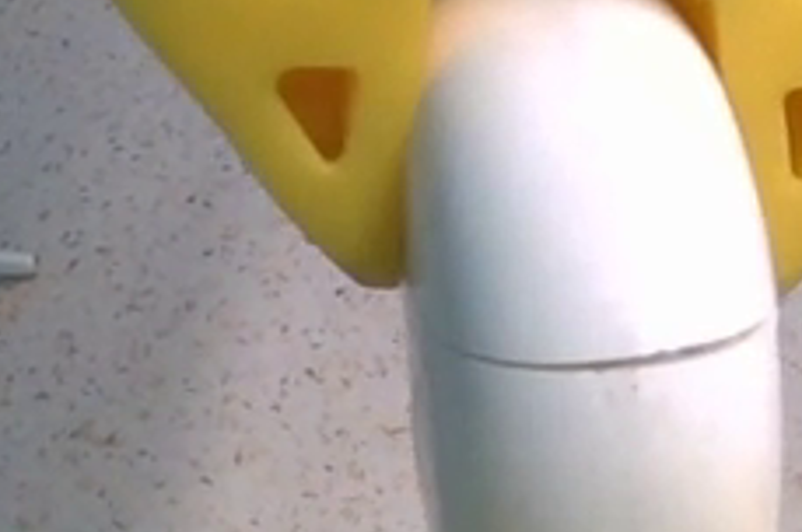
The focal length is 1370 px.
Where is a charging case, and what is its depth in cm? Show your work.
Position in the image: (586, 372)
Opposite edges: (412, 351), (775, 328)
Span in pixels = √((775 − 412)² + (351 − 328)²) = 364 px
Real span ≈ 2.0 cm
Distance from the camera = focal length × real span / span in pixels = 1370 × 2.0 / 364 = 7.5 cm
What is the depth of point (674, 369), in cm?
6.9
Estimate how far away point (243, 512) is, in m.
0.320
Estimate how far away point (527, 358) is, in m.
0.070
